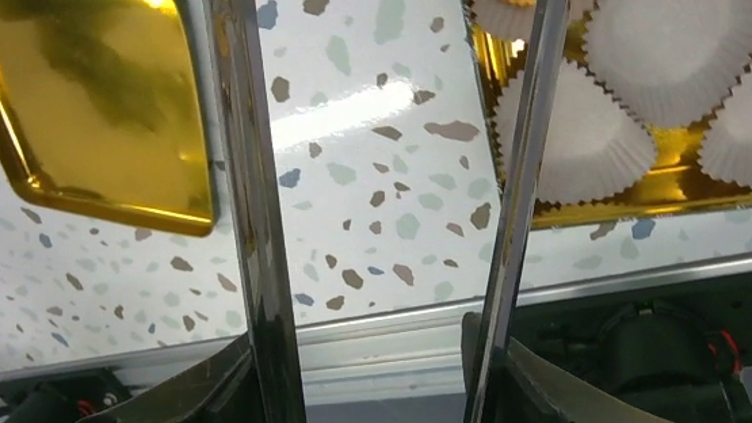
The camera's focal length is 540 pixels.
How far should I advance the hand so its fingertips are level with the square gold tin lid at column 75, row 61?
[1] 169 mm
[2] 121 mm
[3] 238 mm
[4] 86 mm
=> [3]
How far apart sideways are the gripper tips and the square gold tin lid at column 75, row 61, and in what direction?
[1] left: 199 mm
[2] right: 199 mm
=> [1]
